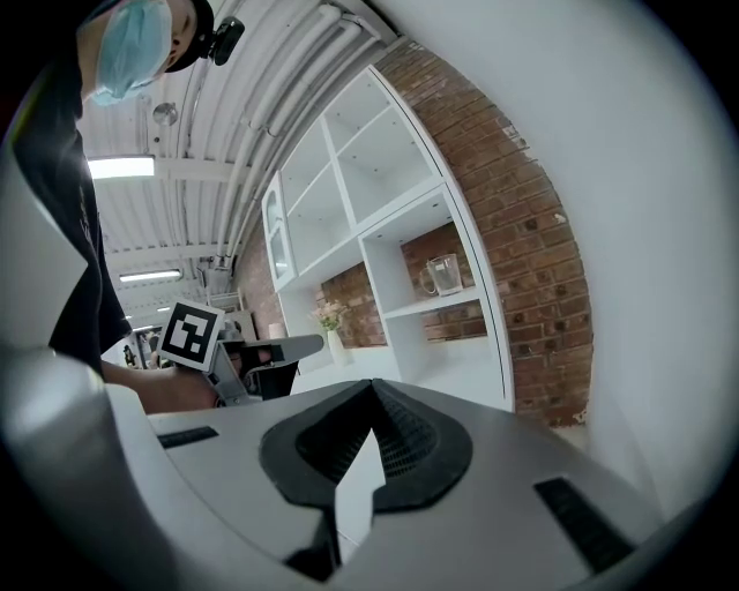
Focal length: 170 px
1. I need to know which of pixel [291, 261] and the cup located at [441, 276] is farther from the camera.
pixel [291, 261]
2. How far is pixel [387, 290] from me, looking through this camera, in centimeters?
~53.7 cm
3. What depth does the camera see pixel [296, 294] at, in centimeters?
~104.0 cm
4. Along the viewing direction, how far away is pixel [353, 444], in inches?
~3.2 in
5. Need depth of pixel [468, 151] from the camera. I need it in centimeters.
~51.8 cm
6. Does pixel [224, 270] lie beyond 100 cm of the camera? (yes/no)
yes
